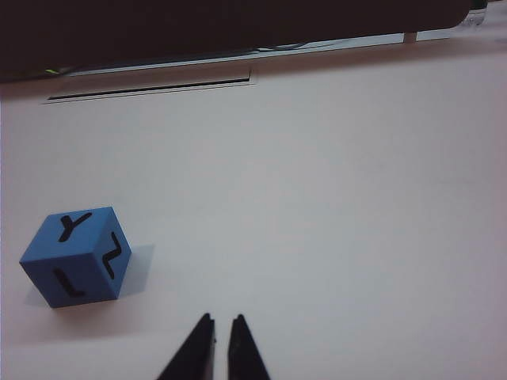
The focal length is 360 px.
Side offset from my fingertips to the blue block? (Unit: inches) Tell me briefly.
Answer:
Approximately 5 inches left.
I need the approach-axis distance from the fingertips to the blue block. (Unit: inches) Tell me briefly.
Answer:
Around 5 inches to go.
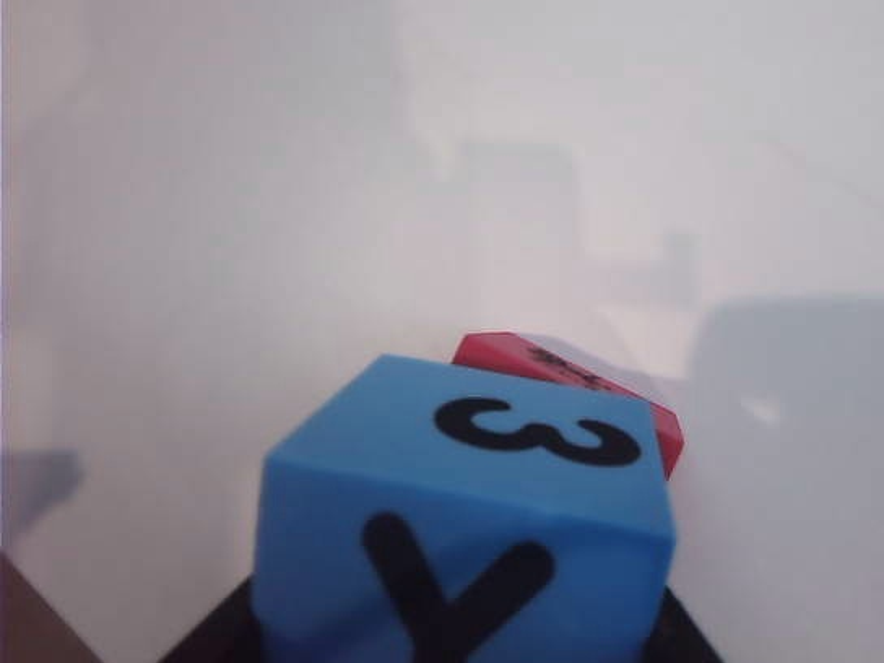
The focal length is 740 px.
I need the approach-axis distance from the fingertips to the red block at column 507, row 353. (Unit: inches) Tell me briefly.
Answer:
Around 3 inches to go.
